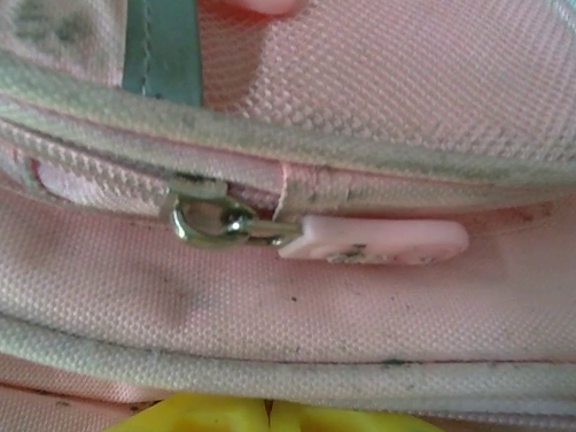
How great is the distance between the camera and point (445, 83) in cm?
8.3

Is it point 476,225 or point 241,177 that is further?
point 476,225

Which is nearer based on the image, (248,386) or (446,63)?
(248,386)

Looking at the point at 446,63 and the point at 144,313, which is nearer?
the point at 144,313

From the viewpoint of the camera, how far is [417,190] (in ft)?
0.239

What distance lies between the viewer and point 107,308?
6.4 centimetres

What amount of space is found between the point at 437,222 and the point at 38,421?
0.249 ft

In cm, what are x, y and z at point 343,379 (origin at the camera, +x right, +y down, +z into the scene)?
(0.8, 2.4, 6.8)

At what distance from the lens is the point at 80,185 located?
0.216 feet

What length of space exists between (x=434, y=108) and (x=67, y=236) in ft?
0.209

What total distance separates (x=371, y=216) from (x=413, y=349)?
2.2 cm

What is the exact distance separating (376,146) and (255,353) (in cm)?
3.6

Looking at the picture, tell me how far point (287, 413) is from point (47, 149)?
5.2cm

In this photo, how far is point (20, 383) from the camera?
0.245 feet

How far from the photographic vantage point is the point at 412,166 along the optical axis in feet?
0.231

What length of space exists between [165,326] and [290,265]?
0.075 feet

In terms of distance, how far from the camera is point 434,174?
72 millimetres

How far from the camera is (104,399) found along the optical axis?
0.253 ft

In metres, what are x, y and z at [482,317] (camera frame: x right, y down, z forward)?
(0.033, 0.017, 0.078)

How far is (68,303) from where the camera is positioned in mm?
63

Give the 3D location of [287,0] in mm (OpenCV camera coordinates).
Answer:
(0, -40, 86)
